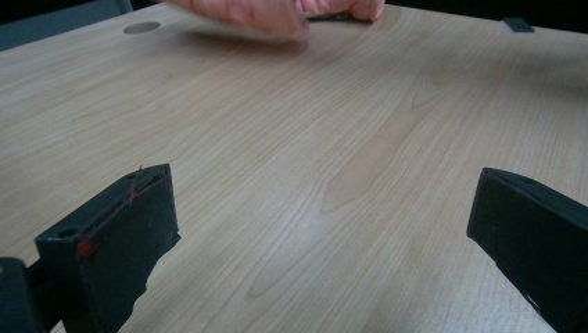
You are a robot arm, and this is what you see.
Input: Give the depth of pixel column 438, row 283 relative to the camera.
Output: That's 13.6 cm.
Input: Compute the depth of pixel column 207, row 285 in camera coordinates.
Output: Roughly 14.1 cm.
Input: How far from the camera would you say pixel column 318, row 229 is?
Output: 16.1 cm or so.
Input: I'm wondering how far pixel column 438, row 283 is from pixel column 107, row 218.
Output: Close to 13.5 cm.
Input: distance camera pixel column 107, row 218
Output: Approximately 6.1 cm.
